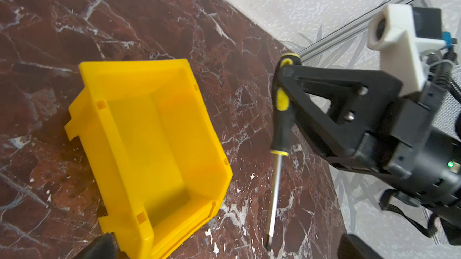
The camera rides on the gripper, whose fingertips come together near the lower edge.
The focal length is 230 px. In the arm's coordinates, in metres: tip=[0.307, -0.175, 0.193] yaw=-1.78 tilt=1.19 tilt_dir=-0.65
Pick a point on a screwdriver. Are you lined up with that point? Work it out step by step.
Screwdriver: at (283, 108)
Where the gripper would land, going straight down: (69, 258)
Gap right in the image ≈ 0.078 m
Gap up in the image ≈ 0.100 m
Image right, in the arm's axes = (cos(yaw), sin(yaw)) = (cos(-1.78), sin(-1.78)) = (-0.208, -0.978)
Image up, in the arm's axes = (-sin(yaw), cos(yaw)) = (0.978, -0.208)
Move = gap right × image right + gap up × image up = 0.078 × (-0.208, -0.978) + 0.100 × (0.978, -0.208) = (0.082, -0.097) m
New position = tip + move = (0.307, -0.175) + (0.082, -0.097) = (0.389, -0.272) m
Length of the move = √(0.082² + (-0.097)²) = 0.127 m
Lined up (within 0.02 m)? 0.127 ≥ 0.02, so no
